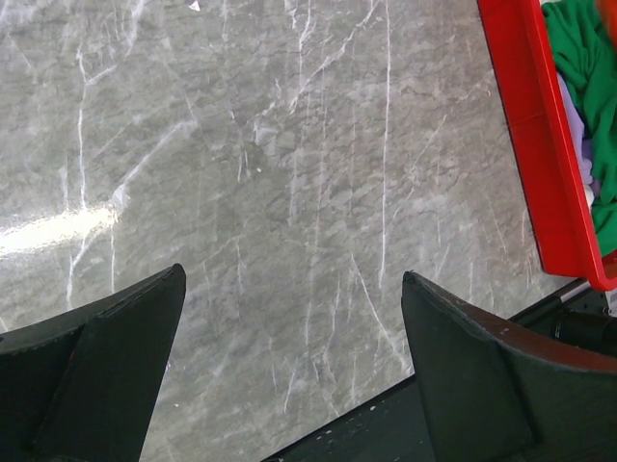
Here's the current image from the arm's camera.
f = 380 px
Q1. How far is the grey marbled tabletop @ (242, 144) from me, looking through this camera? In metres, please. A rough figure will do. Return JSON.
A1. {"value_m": 0.35}

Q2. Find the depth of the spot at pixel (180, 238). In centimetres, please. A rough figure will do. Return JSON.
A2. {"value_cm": 32}

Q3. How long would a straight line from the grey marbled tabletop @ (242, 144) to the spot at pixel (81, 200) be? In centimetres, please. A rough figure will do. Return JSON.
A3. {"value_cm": 14}

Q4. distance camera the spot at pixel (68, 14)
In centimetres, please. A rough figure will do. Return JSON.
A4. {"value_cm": 30}

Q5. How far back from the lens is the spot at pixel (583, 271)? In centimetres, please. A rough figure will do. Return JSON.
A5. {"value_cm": 44}

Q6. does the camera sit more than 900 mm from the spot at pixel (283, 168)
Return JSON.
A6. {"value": false}

